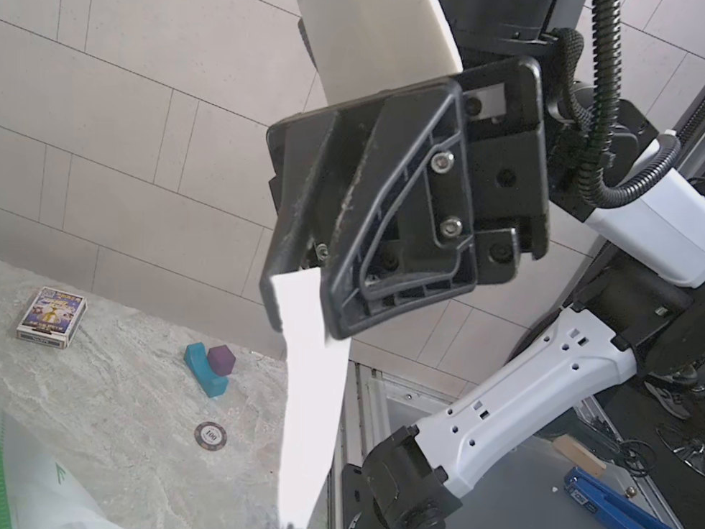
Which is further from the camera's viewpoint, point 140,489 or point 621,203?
point 140,489

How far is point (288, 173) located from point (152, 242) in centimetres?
61.7

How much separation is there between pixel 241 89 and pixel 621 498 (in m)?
0.760

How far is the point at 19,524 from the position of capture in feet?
0.616

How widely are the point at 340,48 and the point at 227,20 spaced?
475 mm

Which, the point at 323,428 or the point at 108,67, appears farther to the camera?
the point at 108,67

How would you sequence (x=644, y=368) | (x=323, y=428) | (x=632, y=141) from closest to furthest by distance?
(x=323, y=428) → (x=632, y=141) → (x=644, y=368)

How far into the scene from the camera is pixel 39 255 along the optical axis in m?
0.697

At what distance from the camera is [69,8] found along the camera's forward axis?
557 mm

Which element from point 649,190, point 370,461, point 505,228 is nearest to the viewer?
point 505,228

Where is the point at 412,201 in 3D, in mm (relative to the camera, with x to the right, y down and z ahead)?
(18, -19, 162)

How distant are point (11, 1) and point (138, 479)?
56.1cm

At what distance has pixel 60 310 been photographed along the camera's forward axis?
23.38 inches

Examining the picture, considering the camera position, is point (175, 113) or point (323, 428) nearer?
point (323, 428)

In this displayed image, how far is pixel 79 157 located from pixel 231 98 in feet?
0.773

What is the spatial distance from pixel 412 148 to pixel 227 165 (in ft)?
1.808

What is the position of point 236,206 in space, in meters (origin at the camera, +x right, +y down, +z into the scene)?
(-0.173, -0.078, 0.686)

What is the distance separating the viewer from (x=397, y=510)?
0.462 meters

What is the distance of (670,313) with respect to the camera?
429mm

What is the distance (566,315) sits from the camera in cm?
48.0

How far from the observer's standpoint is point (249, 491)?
1.727 feet

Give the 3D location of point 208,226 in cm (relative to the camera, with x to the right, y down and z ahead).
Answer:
(-21.9, -5.3, 69.6)

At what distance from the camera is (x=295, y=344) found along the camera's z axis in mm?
114
